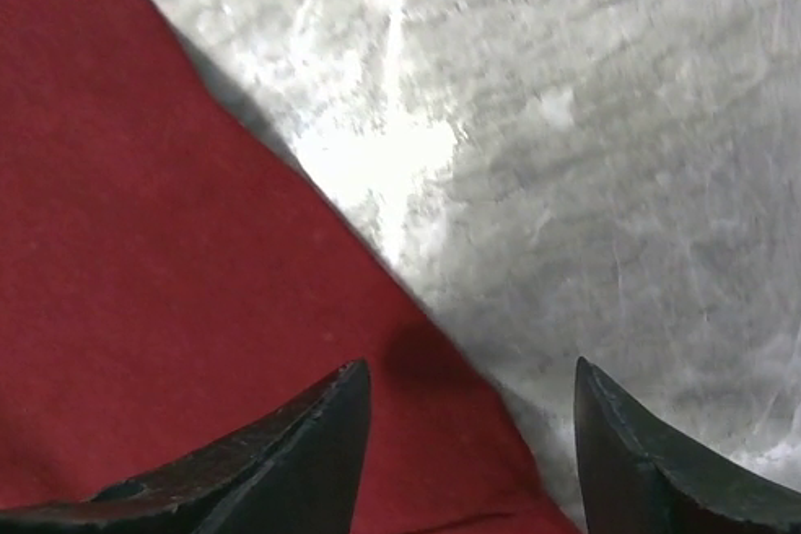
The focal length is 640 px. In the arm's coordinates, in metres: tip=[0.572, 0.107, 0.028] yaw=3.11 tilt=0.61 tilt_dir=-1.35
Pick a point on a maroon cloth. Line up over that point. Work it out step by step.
Maroon cloth: at (158, 284)
Going straight down, the gripper lands at: (475, 365)
Error right in the picture ≈ -0.082 m
Error up in the picture ≈ 0.018 m
Picture right, in the arm's axes = (cos(yaw), sin(yaw)) = (cos(3.11), sin(3.11)) = (-1.000, 0.032)
Picture up, in the arm's axes = (-sin(yaw), cos(yaw)) = (-0.032, -1.000)
Move = error right × picture right + error up × picture up = -0.082 × (-1.000, 0.032) + 0.018 × (-0.032, -1.000) = (0.081, -0.021) m
New position = tip + move = (0.572, 0.107) + (0.081, -0.021) = (0.653, 0.086) m
Distance to move = √(0.081² + (-0.021)²) = 0.084 m
Lined up already (within 0.02 m)? 0.084 ≥ 0.02, so no
